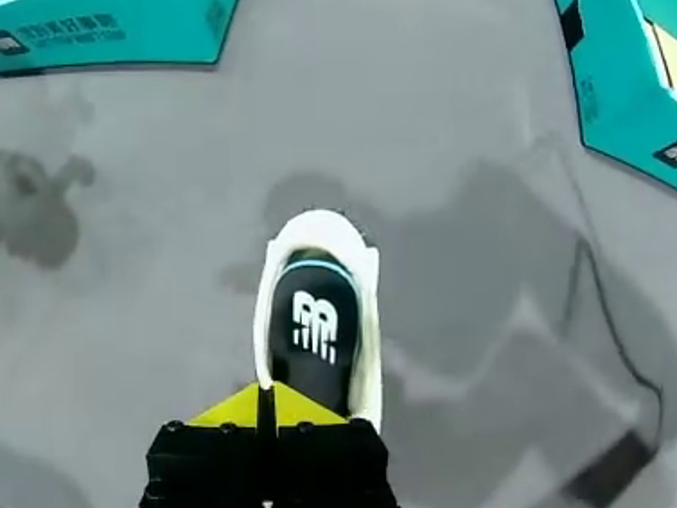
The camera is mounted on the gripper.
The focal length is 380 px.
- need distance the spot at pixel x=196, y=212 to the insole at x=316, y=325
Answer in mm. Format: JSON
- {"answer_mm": 159}
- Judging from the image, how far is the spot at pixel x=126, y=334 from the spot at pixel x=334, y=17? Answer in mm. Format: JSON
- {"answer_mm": 384}
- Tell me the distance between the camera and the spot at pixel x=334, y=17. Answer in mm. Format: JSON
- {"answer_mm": 348}
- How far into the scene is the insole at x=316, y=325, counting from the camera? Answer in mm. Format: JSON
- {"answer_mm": 248}
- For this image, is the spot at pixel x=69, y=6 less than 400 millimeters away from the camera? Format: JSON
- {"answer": true}
